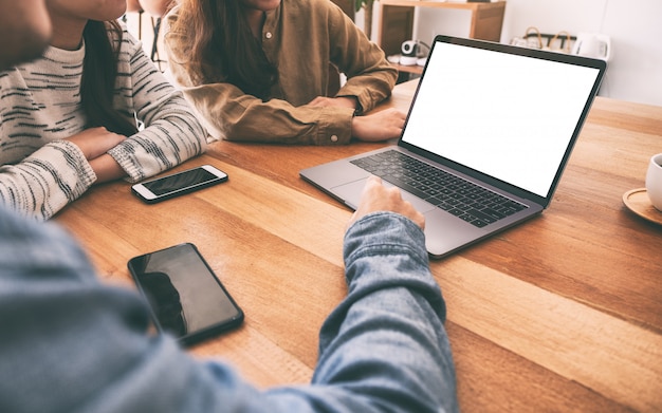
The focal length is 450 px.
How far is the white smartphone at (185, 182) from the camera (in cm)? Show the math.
Opposite edges: (136, 196), (223, 172)
True size across the view ≈ 16.9 cm
Size in the image = √((223 − 136)² + (196 − 172)²) = 90 px
Depth = focal length × true size ÷ size in the image = 450 × 16.9 ÷ 90 = 84.5 cm
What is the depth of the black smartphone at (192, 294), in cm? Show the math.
Opposite edges: (164, 248), (209, 338)
True size across the view ≈ 12.1 cm
Size in the image = √((209 − 164)² + (338 − 248)²) = 101 px
Depth = focal length × true size ÷ size in the image = 450 × 12.1 ÷ 101 = 53.9 cm
